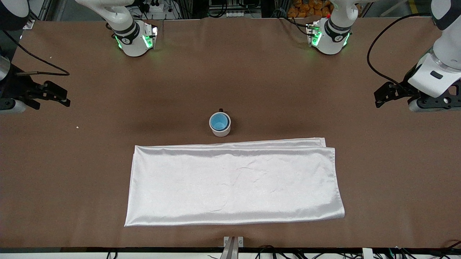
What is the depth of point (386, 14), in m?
2.271
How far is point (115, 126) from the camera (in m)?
1.146
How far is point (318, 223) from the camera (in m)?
0.966
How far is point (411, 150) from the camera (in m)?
1.075
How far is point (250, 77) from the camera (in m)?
1.221
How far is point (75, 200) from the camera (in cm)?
102.9
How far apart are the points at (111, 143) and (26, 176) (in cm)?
39.2
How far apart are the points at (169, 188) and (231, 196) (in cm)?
27.7
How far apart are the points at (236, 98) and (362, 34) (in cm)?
78.7
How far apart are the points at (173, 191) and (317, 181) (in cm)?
62.8
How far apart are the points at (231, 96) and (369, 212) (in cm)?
79.0
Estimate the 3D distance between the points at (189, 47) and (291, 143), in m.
0.740
